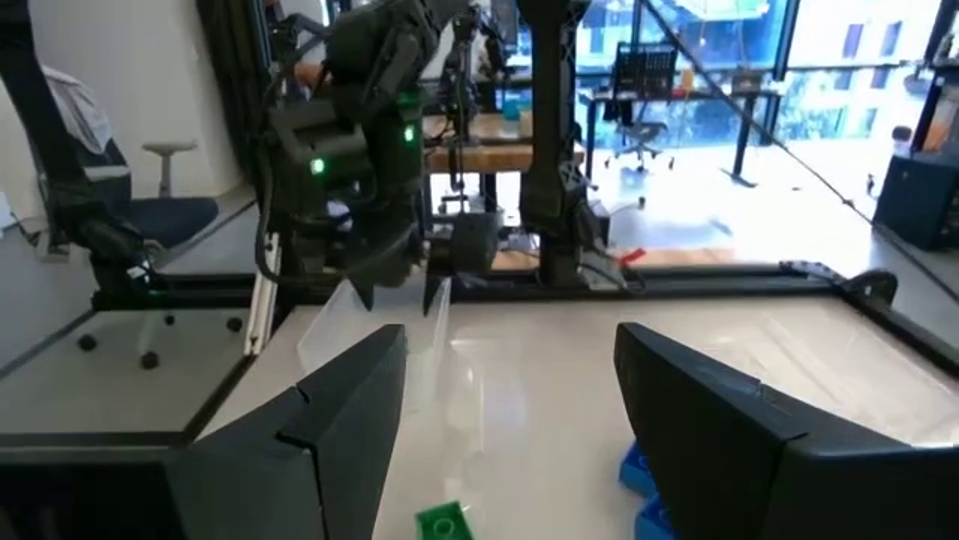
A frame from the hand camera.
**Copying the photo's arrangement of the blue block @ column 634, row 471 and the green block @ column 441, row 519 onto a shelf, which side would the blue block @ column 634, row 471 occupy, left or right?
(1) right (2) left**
1

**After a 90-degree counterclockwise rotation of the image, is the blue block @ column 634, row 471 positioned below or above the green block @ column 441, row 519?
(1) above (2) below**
1

